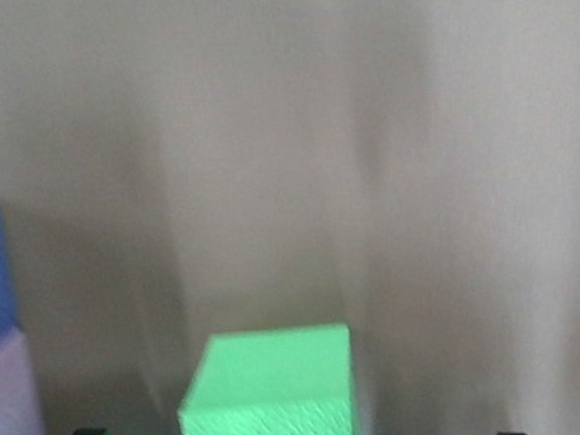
Input: Tell me if the surface at [224, 146] is nearer to the camera than 8 inches. Return a boolean.
Output: false
Input: For this image, determine the depth of the surface at [402, 210]. I need it in inches. Roughly is fine.
Output: 10
Input: Taking depth into account, what's the distance between the surface at [402, 210] and the surface at [395, 403] in inches? Roughly is fine.
Output: 3
Input: Estimate the camera's range to the surface at [301, 199]. I need it in inches. Roughly is fine.
Output: 10
